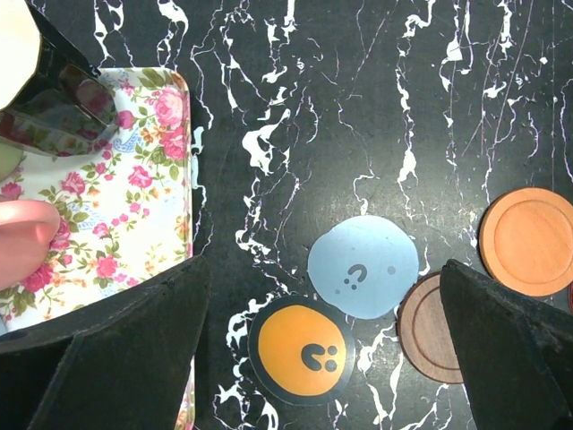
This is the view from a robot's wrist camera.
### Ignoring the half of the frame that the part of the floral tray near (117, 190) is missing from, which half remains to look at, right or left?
left

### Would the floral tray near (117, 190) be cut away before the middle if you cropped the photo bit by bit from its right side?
no

